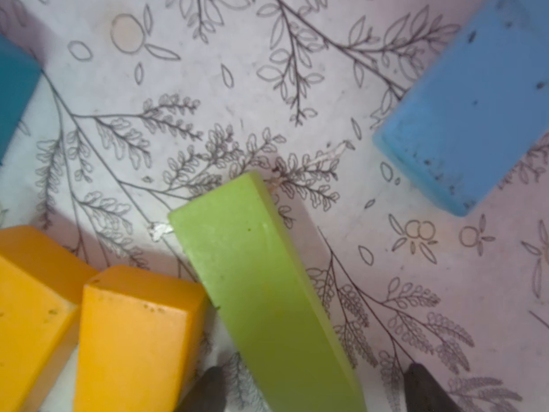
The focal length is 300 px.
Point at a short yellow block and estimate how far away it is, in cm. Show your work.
Pixel: (131, 370)
Endpoints: (76, 369), (182, 393)
Apparent span = sqrt((182 - 76)^2 + (393 - 369)^2) = 109 px
Actual span ≈ 2.9 cm
Distance = focal length * actual span / apparent span = 300 * 2.9 / 109 = 8.0 cm
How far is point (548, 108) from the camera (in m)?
0.068
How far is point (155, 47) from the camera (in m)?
0.080
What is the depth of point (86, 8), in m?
0.078
